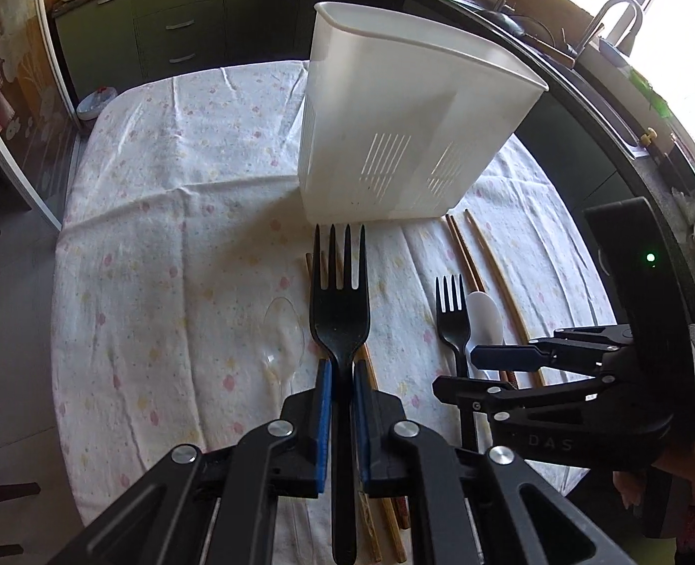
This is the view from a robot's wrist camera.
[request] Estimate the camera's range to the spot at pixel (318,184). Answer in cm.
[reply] Roughly 19.5 cm.
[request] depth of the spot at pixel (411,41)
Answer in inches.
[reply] It's 4.1 in away.
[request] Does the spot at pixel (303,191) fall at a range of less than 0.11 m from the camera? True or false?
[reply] False
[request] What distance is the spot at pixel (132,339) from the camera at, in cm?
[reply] It's about 17.2 cm away.
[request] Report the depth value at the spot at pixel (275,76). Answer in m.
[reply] 0.327 m or so.
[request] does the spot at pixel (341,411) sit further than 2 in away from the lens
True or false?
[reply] True
